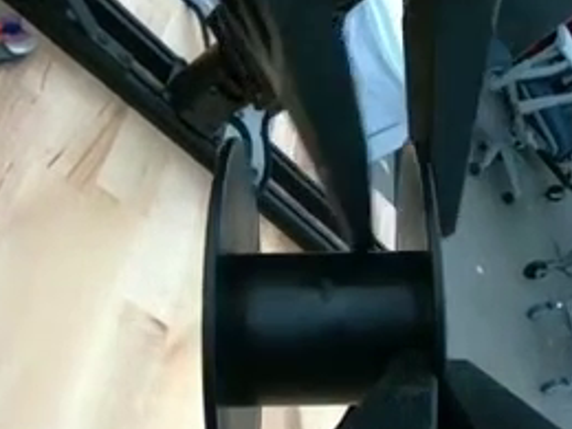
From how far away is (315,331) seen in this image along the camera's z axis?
0.406ft

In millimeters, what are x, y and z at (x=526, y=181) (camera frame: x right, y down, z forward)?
(1445, -196, 4135)

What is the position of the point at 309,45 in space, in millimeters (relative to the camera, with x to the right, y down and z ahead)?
(4, -28, 121)

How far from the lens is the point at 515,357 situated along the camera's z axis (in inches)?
115.69

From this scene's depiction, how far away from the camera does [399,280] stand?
0.12 meters

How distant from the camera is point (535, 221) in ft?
13.01

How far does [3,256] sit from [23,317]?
0.04 meters

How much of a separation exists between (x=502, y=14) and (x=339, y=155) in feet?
9.64

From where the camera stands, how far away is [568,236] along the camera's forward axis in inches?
166.08

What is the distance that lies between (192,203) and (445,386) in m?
0.52

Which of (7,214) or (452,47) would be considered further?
(7,214)

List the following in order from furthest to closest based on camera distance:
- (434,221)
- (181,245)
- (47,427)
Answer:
1. (181,245)
2. (47,427)
3. (434,221)

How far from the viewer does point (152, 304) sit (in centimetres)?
51.5

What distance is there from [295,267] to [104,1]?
1.761 ft

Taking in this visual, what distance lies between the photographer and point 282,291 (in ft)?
0.41

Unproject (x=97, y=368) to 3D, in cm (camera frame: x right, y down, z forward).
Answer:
(-11.6, 9.7, 45.6)

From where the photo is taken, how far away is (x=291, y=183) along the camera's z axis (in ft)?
2.30

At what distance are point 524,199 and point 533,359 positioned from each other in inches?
47.62

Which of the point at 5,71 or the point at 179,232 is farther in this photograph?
the point at 179,232

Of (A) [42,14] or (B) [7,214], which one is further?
(A) [42,14]

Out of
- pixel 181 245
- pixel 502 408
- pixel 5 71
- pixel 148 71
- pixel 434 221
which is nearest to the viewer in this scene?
pixel 502 408

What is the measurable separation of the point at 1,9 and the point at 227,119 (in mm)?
181

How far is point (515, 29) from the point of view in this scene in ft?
9.17
